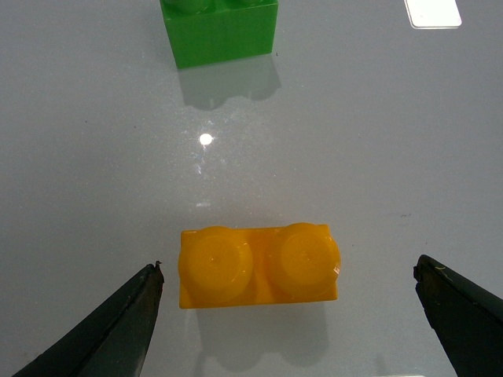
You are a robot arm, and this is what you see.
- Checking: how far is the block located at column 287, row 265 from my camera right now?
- 11.2cm.
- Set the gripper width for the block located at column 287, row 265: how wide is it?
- 2.9cm.
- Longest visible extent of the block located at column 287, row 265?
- 5.8cm.
